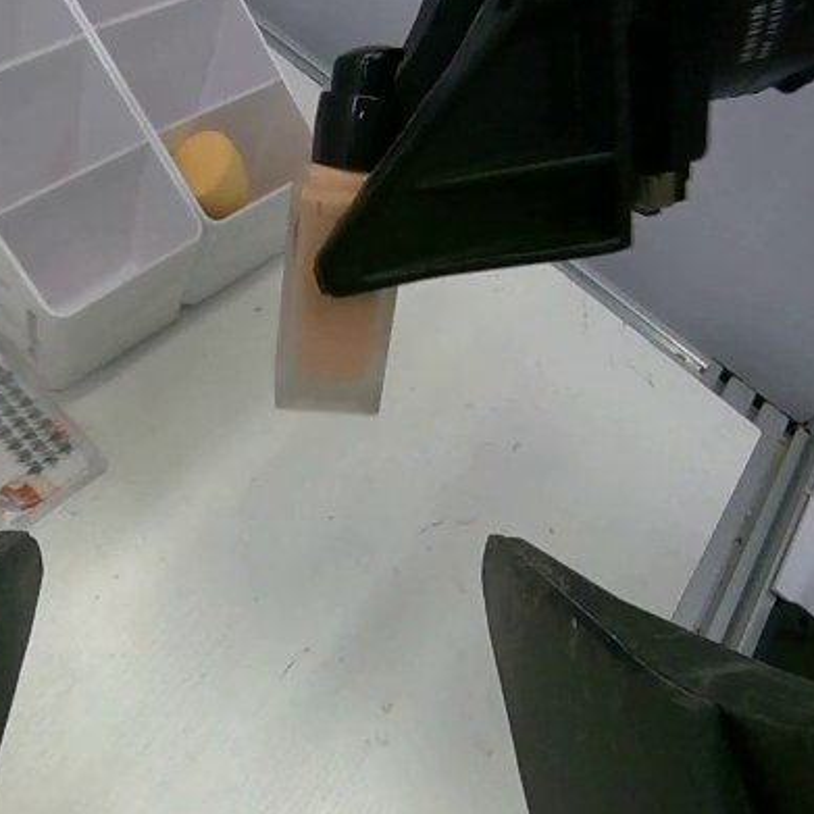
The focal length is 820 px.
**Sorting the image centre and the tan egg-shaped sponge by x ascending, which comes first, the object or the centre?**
The object.

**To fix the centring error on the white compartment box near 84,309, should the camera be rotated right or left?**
Left.

